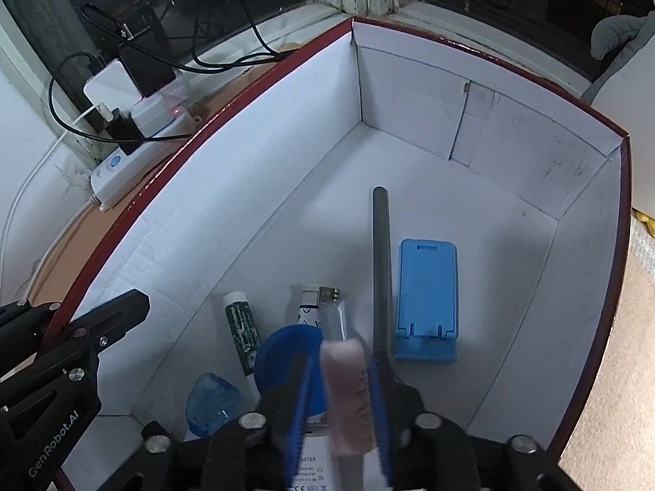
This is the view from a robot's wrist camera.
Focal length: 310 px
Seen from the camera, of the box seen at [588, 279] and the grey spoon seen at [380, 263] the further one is the grey spoon.
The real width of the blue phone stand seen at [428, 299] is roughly 4 cm.
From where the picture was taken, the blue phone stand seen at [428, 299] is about 18 cm away.
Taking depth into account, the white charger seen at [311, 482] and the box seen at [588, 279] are 16 cm apart.
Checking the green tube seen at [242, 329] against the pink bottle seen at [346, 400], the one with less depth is the pink bottle.
